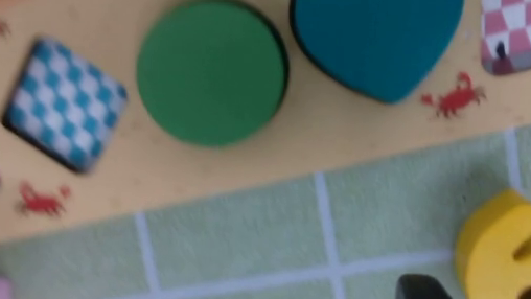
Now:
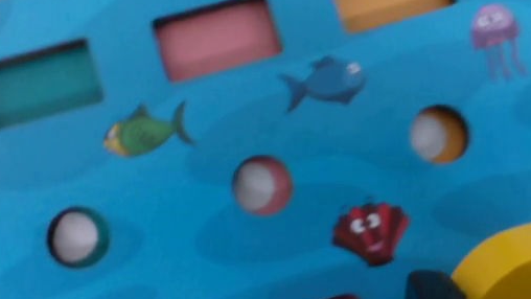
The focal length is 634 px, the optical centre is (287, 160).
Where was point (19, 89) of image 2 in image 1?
out of view
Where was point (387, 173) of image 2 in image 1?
out of view
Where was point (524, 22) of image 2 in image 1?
out of view
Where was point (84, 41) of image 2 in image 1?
out of view
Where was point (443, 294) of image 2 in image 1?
on the gripper
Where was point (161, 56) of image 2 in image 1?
out of view
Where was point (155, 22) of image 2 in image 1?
out of view
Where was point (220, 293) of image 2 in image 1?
out of view
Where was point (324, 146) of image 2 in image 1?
out of view
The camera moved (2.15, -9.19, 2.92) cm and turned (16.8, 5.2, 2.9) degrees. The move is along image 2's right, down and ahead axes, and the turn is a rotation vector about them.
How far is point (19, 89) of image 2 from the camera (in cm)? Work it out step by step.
In image 1: out of view, so can't triangulate
Depth ≈ 13.2 cm
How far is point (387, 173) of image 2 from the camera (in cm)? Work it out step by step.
In image 1: out of view, so can't triangulate
Depth ≈ 13.0 cm
